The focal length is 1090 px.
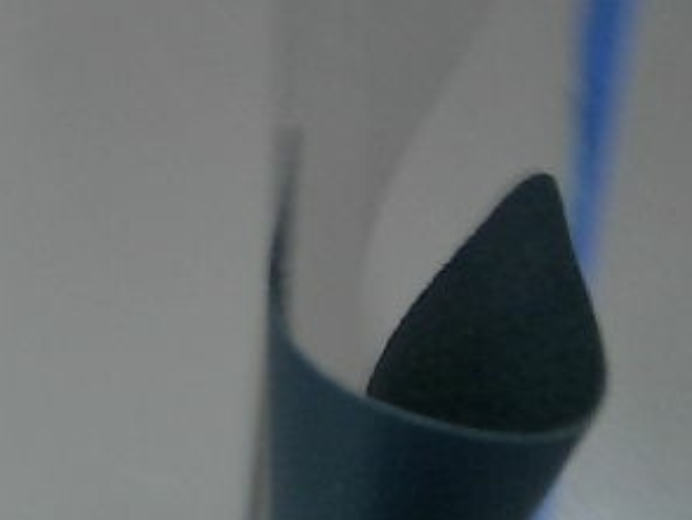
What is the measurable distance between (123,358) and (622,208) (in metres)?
0.126

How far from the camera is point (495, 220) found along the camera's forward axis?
0.253 m

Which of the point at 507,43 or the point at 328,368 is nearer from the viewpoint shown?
the point at 507,43

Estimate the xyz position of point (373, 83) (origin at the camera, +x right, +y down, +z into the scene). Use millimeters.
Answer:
(6, -40, 251)

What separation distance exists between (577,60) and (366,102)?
0.152 ft

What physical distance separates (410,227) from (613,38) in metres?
0.059

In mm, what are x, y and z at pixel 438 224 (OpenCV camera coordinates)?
(21, -8, 257)

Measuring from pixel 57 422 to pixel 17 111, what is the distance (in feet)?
0.274

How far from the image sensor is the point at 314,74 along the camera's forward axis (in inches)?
9.94

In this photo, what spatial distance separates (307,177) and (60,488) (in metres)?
0.111

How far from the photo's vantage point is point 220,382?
274 mm

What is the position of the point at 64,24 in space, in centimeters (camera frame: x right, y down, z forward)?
(-6.8, -5.7, 25.8)

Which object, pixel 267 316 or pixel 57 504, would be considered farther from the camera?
pixel 57 504

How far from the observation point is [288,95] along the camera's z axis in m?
0.255

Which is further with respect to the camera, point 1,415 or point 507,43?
point 1,415

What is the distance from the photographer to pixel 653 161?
247 mm

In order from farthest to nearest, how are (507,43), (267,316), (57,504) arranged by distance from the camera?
(57,504), (267,316), (507,43)

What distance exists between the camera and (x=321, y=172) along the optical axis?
258mm

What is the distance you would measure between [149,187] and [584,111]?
10.2 centimetres

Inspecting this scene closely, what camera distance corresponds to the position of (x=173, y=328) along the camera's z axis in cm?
27.3

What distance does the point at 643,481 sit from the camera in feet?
0.867

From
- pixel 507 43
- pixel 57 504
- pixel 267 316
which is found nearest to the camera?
pixel 507 43

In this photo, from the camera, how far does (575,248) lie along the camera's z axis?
25.3cm
